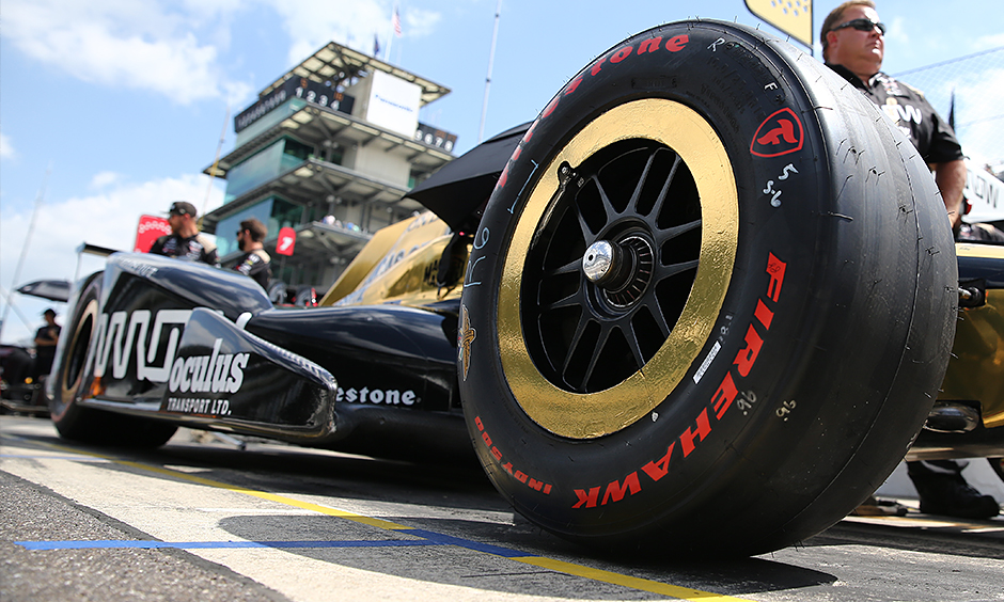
Q1. Which is closer to where the photo was taken from, point (490, 379) or point (847, 447)?
A1. Point (847, 447)

Q2. Verify: point (945, 420) has smaller depth from the camera than point (732, 414). Answer yes or no.
A2. No

Q3. What's the z-distance of the gold wheel rim located at (700, 297) from the camera? Round it.
A3. 114 centimeters

Q4. Estimate depth: the car's front tire located at (702, 299). Round it.
A4. 113 centimeters

Q5. What is the true 3D distance from point (732, 414) to the car's front tire located at (702, 299)? Round it.
A5. 15 centimeters

